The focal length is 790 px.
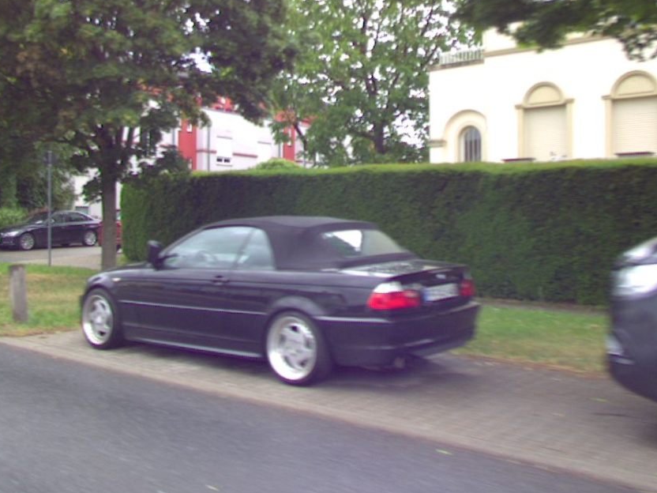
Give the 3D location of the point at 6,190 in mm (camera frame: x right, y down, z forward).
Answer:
(-12842, -2150, 31071)

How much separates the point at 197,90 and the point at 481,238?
714 cm

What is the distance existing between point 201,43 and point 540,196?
260 inches

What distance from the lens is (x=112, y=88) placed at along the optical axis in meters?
13.0

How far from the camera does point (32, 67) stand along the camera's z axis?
503 inches

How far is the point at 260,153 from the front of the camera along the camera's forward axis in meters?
50.8

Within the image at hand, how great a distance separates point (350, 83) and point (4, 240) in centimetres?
1467

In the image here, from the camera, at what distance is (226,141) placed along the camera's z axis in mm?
47888

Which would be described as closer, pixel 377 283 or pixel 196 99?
pixel 377 283

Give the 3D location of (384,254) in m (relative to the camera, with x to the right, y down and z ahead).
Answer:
(0.48, 0.06, 6.85)

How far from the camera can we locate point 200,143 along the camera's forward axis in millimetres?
46164

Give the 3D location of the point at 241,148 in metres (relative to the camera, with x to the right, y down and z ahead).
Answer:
(-5.47, -5.98, 49.04)

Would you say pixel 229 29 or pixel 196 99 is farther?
pixel 196 99

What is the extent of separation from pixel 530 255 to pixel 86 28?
26.4ft

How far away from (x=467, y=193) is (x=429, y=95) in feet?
53.9

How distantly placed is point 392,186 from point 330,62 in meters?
13.0

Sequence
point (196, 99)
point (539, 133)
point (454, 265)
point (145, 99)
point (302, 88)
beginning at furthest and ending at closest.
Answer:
point (302, 88)
point (539, 133)
point (196, 99)
point (145, 99)
point (454, 265)

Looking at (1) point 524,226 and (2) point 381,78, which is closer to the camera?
(1) point 524,226

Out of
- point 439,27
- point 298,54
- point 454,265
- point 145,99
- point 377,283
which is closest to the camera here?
point 377,283

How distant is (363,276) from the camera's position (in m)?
6.24

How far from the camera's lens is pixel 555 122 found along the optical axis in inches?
844

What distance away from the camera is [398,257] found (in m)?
6.99

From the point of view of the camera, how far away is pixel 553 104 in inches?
845
